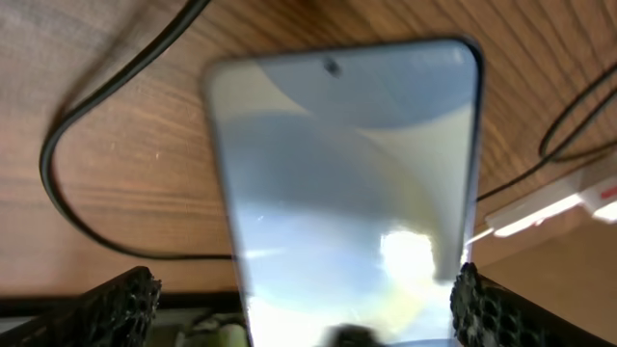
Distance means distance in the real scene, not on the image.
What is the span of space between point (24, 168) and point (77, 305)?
0.447 ft

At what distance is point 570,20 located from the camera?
0.166 metres

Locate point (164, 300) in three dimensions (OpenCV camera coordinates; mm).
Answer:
(-177, 154, 379)

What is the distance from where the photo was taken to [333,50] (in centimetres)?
14.6

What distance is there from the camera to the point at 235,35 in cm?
12.9

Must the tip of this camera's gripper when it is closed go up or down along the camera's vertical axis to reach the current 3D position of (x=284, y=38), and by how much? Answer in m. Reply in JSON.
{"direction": "up", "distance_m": 0.092}

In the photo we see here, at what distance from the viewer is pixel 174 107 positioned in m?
0.151

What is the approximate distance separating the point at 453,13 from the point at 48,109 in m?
0.188

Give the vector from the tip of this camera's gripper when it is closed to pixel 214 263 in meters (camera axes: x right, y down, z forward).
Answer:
(-0.098, 0.060, 0.231)

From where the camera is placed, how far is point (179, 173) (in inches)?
7.60

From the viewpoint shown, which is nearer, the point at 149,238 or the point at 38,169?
the point at 38,169

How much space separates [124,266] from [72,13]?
0.238m

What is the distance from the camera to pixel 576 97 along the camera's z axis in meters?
0.230

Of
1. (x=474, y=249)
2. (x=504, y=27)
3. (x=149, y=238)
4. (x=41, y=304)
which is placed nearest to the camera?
(x=504, y=27)

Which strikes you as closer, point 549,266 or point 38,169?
point 38,169

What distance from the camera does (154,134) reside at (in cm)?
16.2

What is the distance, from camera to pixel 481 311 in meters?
0.084

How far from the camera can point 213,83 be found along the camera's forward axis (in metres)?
0.145

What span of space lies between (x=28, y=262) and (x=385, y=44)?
296mm

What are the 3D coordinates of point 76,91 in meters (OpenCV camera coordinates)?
(-0.099, -0.035, 0.132)

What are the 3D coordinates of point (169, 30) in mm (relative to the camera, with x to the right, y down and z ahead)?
(-54, -55, 120)

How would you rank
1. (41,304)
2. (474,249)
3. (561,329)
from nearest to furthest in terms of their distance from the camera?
1. (561,329)
2. (41,304)
3. (474,249)

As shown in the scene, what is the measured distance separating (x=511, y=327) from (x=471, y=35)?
0.141 meters

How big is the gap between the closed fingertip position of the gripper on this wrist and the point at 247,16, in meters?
0.103

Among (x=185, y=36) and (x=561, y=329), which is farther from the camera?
(x=185, y=36)

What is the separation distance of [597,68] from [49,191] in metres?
0.348

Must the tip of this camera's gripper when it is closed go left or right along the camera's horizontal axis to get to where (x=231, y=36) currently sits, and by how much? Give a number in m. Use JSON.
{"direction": "left", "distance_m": 0.031}
